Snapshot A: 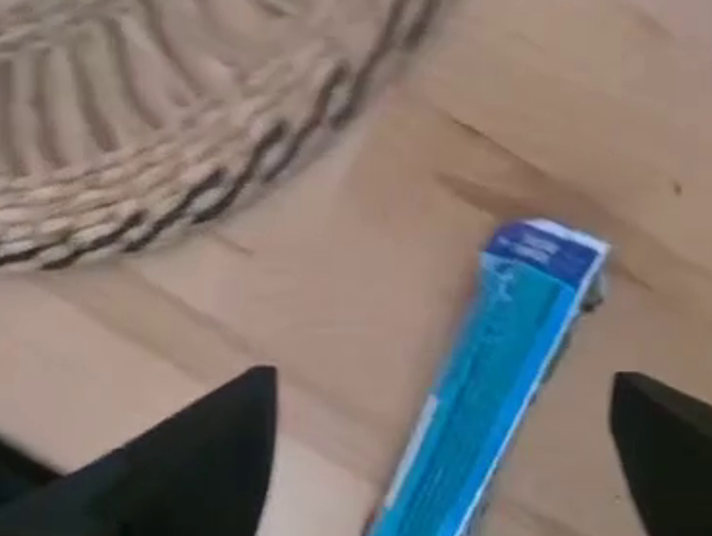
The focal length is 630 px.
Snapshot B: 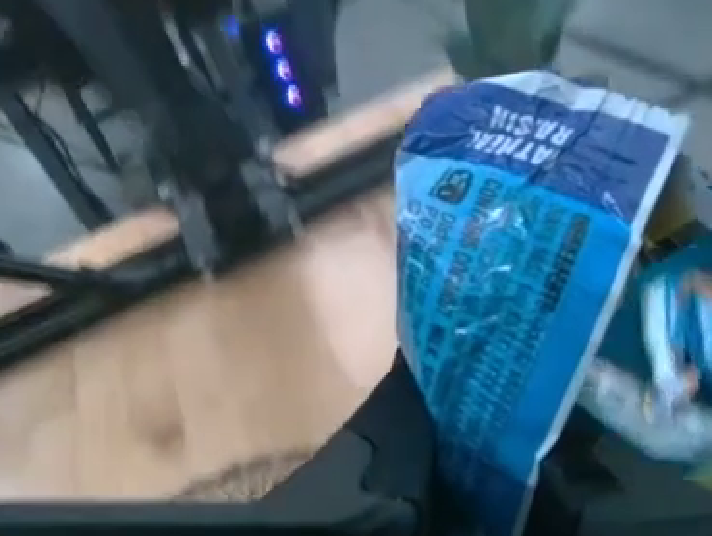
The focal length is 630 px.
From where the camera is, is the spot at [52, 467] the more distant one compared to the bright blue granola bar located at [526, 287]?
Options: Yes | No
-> Yes
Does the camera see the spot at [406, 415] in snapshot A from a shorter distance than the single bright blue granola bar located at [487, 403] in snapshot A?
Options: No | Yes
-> No
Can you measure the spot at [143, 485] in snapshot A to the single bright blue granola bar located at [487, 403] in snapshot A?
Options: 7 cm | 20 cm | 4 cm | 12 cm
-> 12 cm
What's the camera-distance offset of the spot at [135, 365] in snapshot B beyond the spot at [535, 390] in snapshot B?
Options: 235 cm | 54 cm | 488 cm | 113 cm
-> 54 cm
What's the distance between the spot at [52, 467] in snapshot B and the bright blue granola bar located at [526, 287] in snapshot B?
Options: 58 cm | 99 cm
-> 58 cm
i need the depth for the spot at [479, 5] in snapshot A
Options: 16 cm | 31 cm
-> 16 cm
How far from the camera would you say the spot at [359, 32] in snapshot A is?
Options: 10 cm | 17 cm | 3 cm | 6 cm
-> 17 cm
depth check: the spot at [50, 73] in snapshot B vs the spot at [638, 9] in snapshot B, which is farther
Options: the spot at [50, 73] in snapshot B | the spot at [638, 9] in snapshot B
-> the spot at [638, 9] in snapshot B
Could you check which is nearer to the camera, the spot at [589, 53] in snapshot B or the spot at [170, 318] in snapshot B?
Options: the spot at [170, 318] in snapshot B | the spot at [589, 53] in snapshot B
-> the spot at [170, 318] in snapshot B
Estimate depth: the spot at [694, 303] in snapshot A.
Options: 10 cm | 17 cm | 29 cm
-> 17 cm
